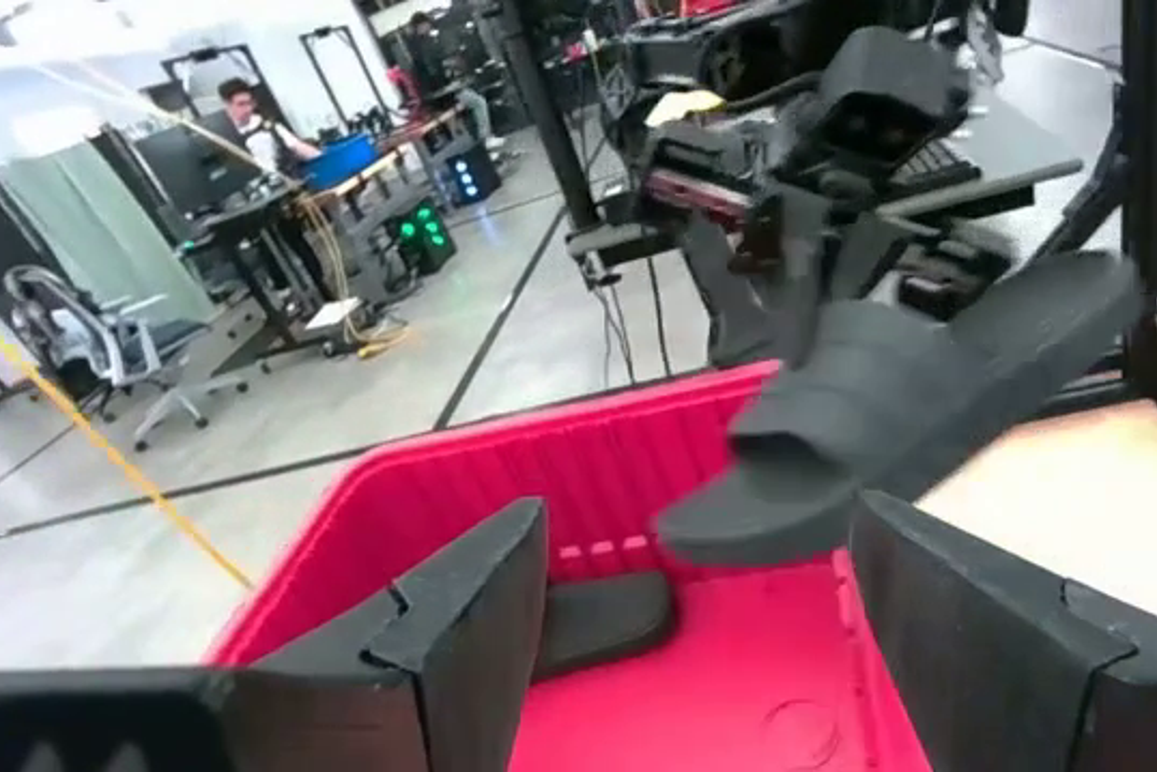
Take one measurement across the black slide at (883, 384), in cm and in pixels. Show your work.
Real size ≈ 8.5 cm
Opposite edges: (824, 305), (949, 473)
Apparent size = √((949 − 824)² + (473 − 305)²) = 209 px
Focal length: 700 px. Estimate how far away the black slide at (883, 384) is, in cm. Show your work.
Depth = focal length × real size ÷ apparent size = 700 × 8.5 ÷ 209 = 28.5 cm
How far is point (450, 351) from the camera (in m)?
3.754
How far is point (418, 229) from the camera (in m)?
5.117
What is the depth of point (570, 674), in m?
0.597
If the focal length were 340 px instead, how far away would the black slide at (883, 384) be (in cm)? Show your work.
Depth = focal length × real size ÷ apparent size = 340 × 8.5 ÷ 209 = 13.8 cm
